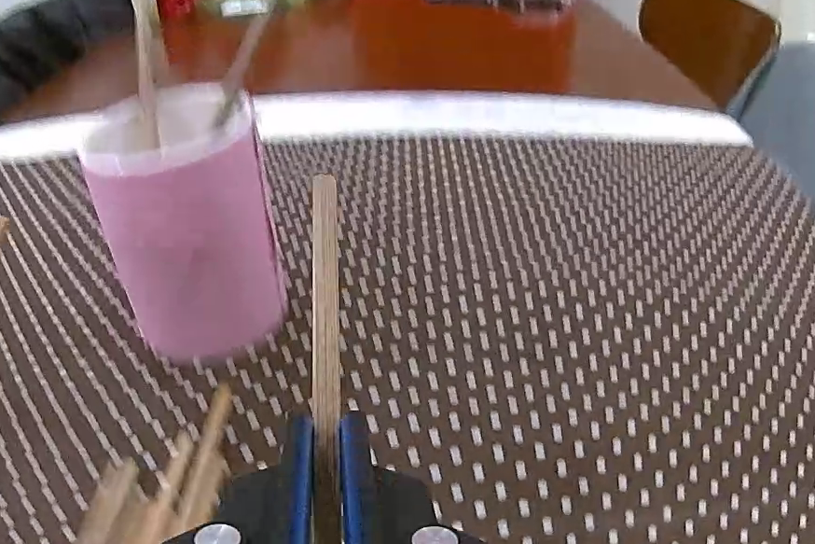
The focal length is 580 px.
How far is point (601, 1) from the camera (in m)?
1.040
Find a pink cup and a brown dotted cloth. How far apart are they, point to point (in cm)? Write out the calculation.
Pink cup: pixel (185, 213), depth ≈ 22.7 cm
Brown dotted cloth: pixel (626, 355), depth ≈ 25.2 cm
Offset across the image ≈ 21.2 cm
Depth offset = 25.2 − 22.7 = 2.5 cm
Total distance = √(offset across the image² + depth offset²) = √(21.2² + 2.5²) = 21.3 cm
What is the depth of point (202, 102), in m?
0.262
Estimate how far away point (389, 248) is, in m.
0.334
